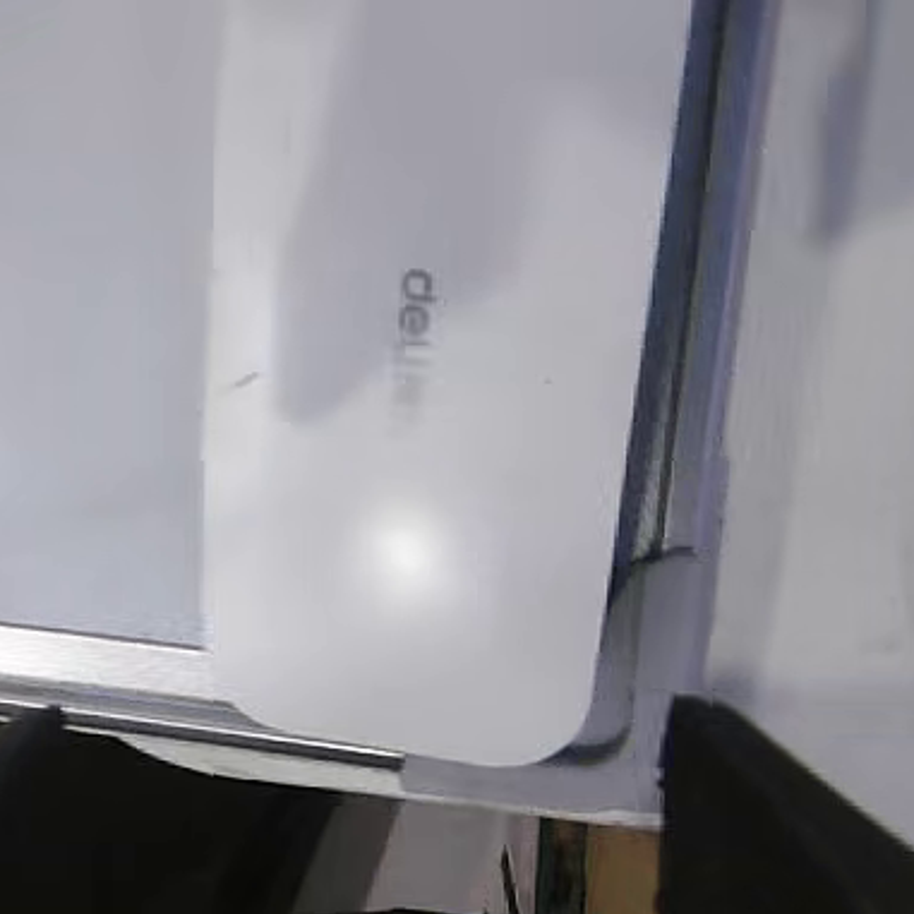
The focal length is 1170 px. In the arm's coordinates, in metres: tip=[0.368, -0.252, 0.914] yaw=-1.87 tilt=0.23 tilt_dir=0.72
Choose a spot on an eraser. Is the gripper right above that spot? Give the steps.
Eraser: at (425, 409)
Where the gripper would land: (428, 590)
Gap right in the picture: about -0.001 m
Gap up in the picture: about 0.027 m
Picture right, in the arm's axes = (cos(yaw), sin(yaw)) = (cos(-1.87), sin(-1.87)) = (-0.295, -0.956)
Picture up, in the arm's axes = (-sin(yaw), cos(yaw)) = (0.956, -0.295)
Move = gap right * picture right + gap up * picture up = -0.001 * (-0.295, -0.956) + 0.027 * (0.956, -0.295) = (0.026, -0.007) m
New position = tip + move = (0.368, -0.252) + (0.026, -0.007) = (0.394, -0.259) m
Distance to move = sqrt(0.026^2 + (-0.007)^2) = 0.027 m
Lined up (within 0.02 m)? 0.027 >= 0.02, so no
